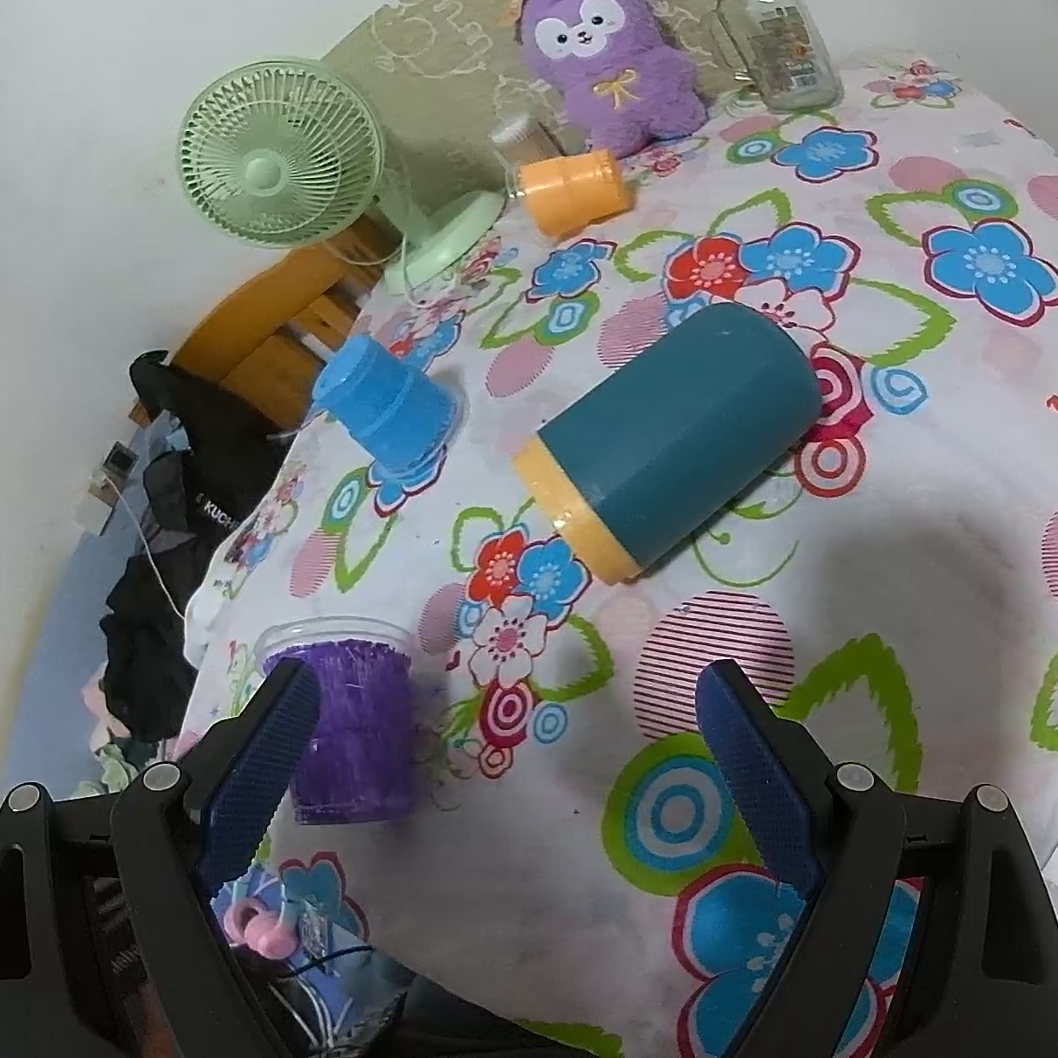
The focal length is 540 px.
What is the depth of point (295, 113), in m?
0.350
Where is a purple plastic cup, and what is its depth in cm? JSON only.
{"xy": [358, 764], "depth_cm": 17.4}
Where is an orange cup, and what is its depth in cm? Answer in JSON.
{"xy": [566, 193], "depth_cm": 34.9}
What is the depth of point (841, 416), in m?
0.181
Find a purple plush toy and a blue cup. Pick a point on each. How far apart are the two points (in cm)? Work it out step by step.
Purple plush toy: at (629, 98), depth ≈ 36.5 cm
Blue cup: at (391, 409), depth ≈ 31.3 cm
Gap in the image plane ≈ 36.3 cm
Depth gap = 36.5 − 31.3 = 5.2 cm
Straight-line distance = √(gap in the image plane² + depth gap²) = √(36.3² + 5.2²) = 36.7 cm
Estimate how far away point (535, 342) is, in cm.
33.7
